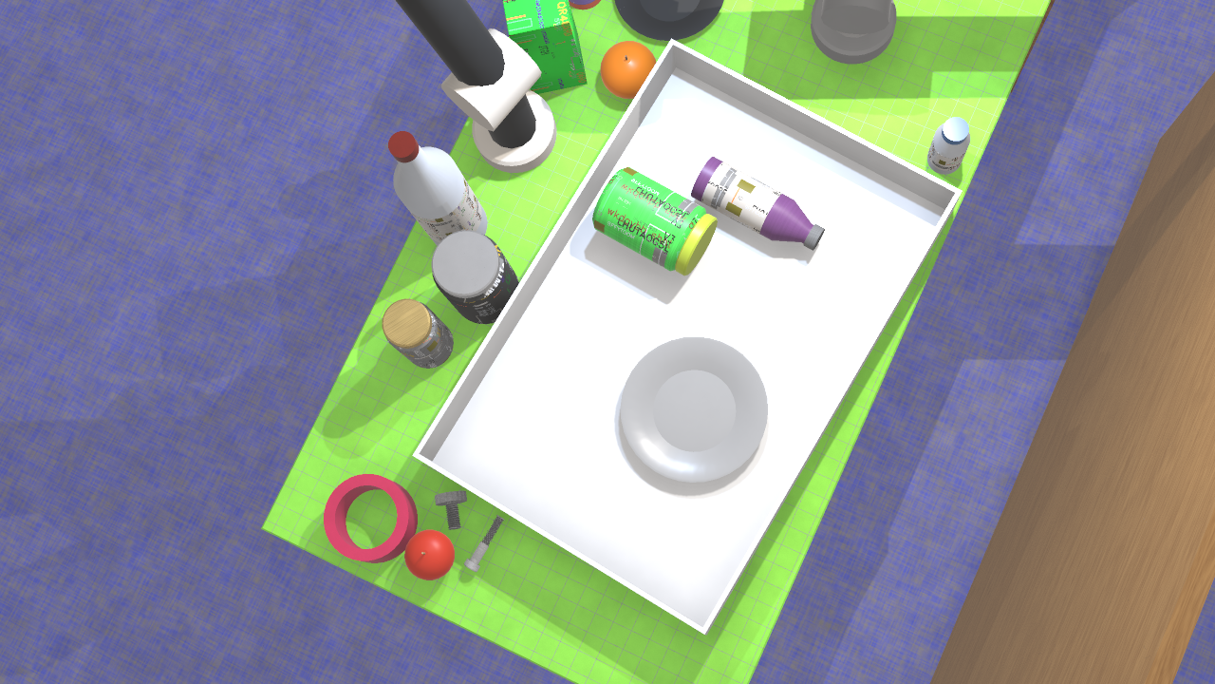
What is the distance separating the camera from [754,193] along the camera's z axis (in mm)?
1732

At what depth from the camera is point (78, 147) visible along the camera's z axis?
282.7 cm

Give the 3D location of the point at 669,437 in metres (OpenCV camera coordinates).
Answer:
(0.075, 0.116, 1.734)

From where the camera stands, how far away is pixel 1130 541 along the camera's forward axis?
56.85 inches

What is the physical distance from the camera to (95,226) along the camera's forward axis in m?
2.79

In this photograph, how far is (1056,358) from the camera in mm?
2554

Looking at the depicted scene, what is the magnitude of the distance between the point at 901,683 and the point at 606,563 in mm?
963

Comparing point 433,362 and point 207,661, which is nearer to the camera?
point 433,362

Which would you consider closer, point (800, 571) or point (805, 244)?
point (805, 244)

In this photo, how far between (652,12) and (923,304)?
0.97 metres

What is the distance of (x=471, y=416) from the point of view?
1768mm

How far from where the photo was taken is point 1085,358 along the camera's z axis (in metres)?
2.33

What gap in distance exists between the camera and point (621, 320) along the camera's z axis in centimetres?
177.4

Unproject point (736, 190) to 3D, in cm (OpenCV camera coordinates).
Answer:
(15.6, -18.3, 173.5)

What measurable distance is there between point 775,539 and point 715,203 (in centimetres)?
41.2

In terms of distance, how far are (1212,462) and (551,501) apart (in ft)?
2.53
